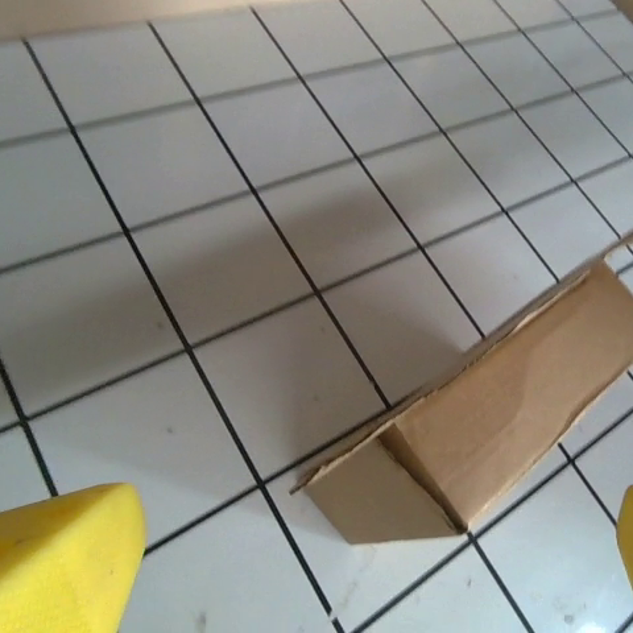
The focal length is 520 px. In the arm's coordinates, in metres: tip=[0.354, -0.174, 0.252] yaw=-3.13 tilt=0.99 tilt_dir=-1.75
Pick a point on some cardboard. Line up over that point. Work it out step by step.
Cardboard: at (429, 467)
Going straight down, the gripper lands at: (260, 575)
Offset right in the image ≈ 0.043 m
Offset up in the image ≈ 0.029 m
Image right, in the arm's axes = (cos(yaw), sin(yaw)) = (cos(-3.13), sin(-3.13)) = (-1.000, -0.012)
Image up, in the arm's axes = (-sin(yaw), cos(yaw)) = (0.012, -1.000)
Move = offset right · image right + offset up · image up = 0.043 · (-1.000, -0.012) + 0.029 · (0.012, -1.000) = (-0.043, -0.030) m
New position = tip + move = (0.354, -0.174) + (-0.043, -0.030) = (0.311, -0.204) m
Length of the move = √((-0.043)² + (-0.030)²) = 0.052 m
Lined up before the move (within 0.02 m)? 0.052 ≥ 0.02, so no
